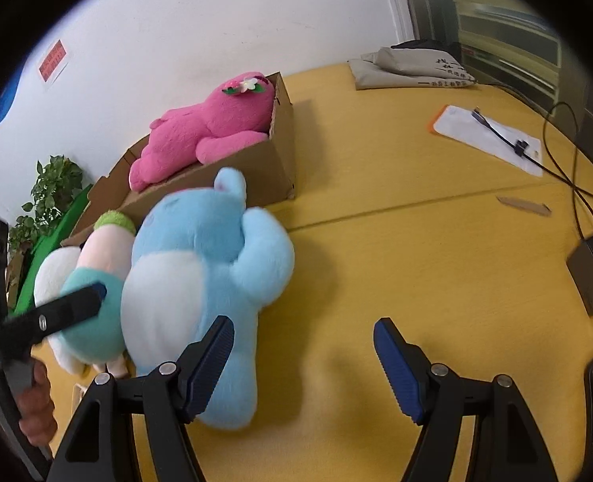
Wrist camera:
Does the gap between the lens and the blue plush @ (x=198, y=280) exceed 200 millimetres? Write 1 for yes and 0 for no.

0

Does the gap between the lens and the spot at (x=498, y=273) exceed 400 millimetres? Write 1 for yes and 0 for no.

0

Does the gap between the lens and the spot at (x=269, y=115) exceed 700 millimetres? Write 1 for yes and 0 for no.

0

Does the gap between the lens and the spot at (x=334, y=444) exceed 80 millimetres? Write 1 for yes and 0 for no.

1

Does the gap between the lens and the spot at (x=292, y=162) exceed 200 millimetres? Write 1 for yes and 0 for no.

1

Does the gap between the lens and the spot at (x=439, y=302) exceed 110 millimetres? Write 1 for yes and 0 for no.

1

